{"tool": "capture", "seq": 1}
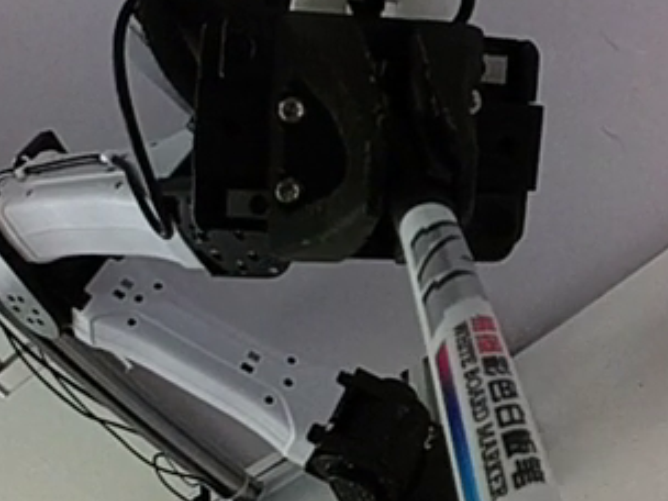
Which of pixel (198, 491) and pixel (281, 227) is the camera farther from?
Pixel (198, 491).
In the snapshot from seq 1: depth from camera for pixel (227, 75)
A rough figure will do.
Approximately 8 inches.
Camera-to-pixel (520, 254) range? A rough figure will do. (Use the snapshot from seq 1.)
Approximately 27 inches.
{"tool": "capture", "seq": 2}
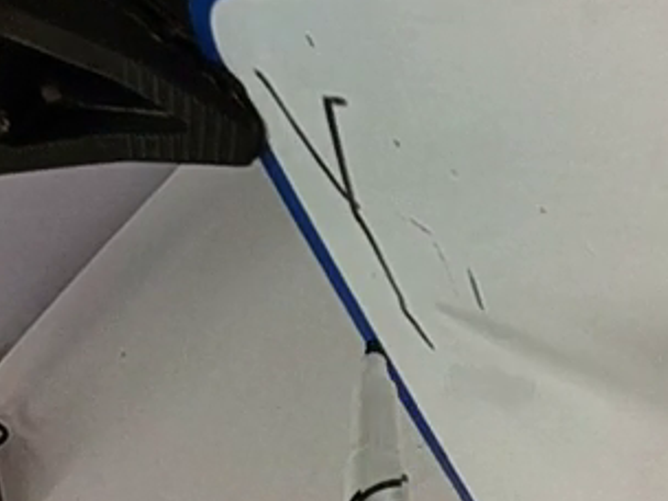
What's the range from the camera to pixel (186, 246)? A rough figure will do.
Approximately 20 inches.
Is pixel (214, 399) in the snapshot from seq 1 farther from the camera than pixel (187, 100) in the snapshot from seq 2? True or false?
True.
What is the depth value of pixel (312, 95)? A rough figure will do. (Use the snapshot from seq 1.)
Approximately 7 inches.
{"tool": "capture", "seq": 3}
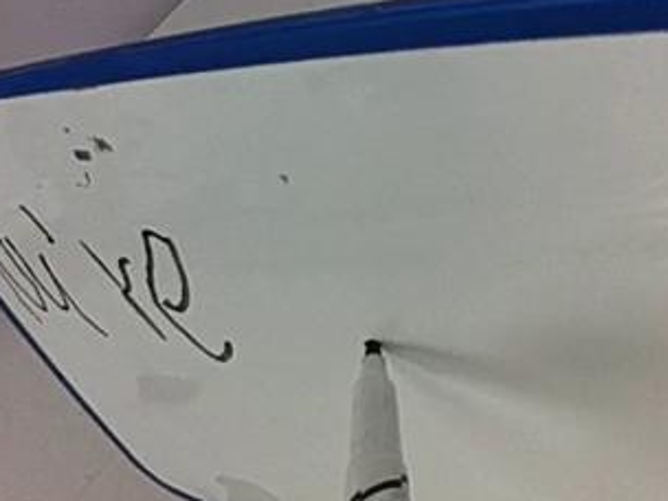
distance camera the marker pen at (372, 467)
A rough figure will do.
Approximately 4 inches.
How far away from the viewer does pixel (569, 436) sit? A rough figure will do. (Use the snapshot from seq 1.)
Approximately 22 inches.
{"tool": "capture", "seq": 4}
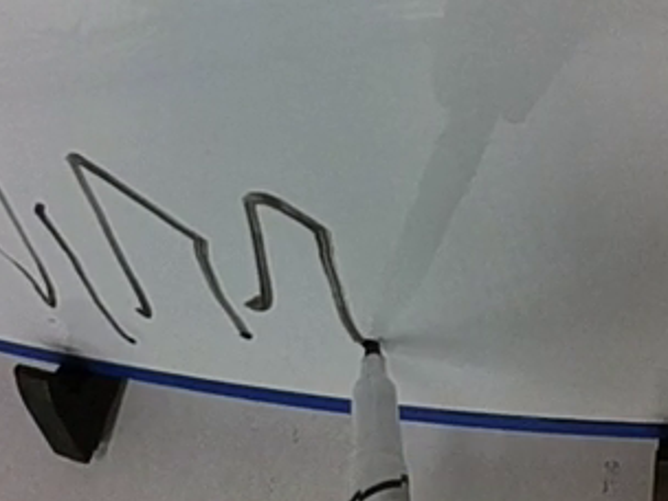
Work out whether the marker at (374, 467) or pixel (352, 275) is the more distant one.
Pixel (352, 275).
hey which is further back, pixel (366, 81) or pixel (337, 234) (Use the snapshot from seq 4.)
Pixel (337, 234).
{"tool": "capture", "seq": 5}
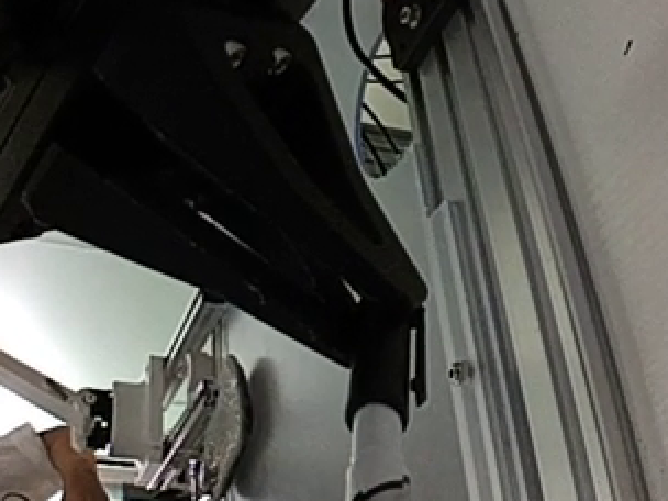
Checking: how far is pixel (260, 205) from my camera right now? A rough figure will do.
Approximately 6 inches.
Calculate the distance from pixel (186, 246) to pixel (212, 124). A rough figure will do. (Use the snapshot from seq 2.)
Approximately 14 inches.
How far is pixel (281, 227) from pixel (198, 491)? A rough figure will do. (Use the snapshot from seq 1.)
Approximately 28 inches.
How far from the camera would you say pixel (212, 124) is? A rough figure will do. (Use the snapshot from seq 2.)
Approximately 6 inches.
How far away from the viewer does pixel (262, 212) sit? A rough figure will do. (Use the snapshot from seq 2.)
Approximately 19 inches.
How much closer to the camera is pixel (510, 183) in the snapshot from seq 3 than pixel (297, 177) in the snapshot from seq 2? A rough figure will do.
2 inches.
